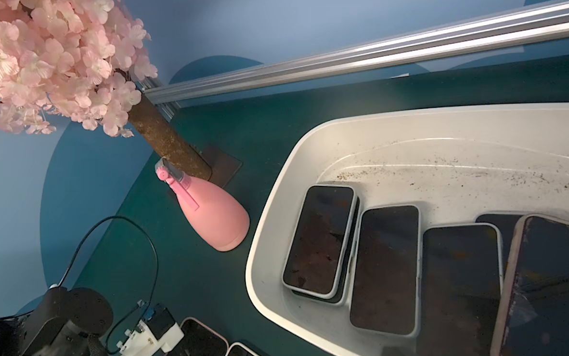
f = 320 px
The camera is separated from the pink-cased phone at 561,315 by 0.319 meters.
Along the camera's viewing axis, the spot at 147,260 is 0.616 meters out.
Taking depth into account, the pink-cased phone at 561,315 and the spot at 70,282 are 0.821 meters apart.
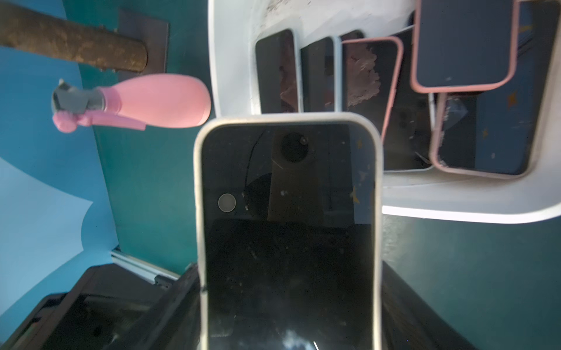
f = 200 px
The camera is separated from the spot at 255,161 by 0.076 meters.
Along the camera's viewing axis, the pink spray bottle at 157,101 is 0.267 meters out.
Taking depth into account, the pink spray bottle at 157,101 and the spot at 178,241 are 0.341 meters apart.
